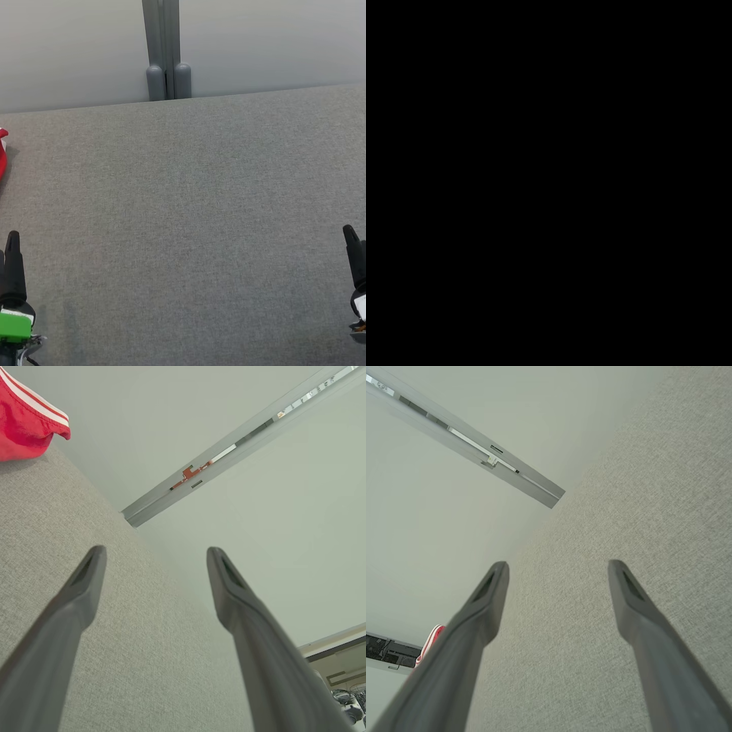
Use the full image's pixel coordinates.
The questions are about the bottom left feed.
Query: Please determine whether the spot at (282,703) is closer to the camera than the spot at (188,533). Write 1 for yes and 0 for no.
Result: 1
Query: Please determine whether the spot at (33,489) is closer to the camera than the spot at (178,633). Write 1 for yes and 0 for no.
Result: 1
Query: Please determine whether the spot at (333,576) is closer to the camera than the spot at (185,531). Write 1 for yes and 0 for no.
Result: 0
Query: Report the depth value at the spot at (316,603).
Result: roughly 108.5 cm
